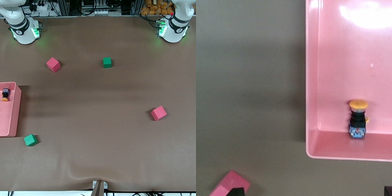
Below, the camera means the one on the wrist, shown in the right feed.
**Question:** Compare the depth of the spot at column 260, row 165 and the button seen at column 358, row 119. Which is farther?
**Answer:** spot at column 260, row 165

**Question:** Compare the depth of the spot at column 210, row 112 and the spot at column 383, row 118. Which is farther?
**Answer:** spot at column 210, row 112

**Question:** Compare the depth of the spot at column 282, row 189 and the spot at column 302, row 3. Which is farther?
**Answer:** spot at column 282, row 189

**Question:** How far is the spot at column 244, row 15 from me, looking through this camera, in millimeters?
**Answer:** 489

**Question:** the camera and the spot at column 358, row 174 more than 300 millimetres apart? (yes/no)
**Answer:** Yes

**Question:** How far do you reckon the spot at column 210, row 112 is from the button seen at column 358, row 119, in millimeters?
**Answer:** 335

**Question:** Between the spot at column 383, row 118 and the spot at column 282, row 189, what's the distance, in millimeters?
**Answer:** 309

